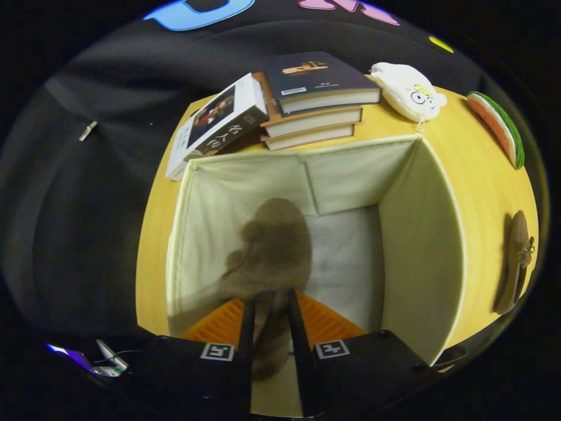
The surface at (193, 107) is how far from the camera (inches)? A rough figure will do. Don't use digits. Twenty-one inches
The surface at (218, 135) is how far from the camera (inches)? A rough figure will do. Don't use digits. Twelve inches
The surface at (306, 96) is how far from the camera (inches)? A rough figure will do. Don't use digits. Nine inches
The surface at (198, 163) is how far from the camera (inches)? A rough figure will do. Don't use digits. Six inches
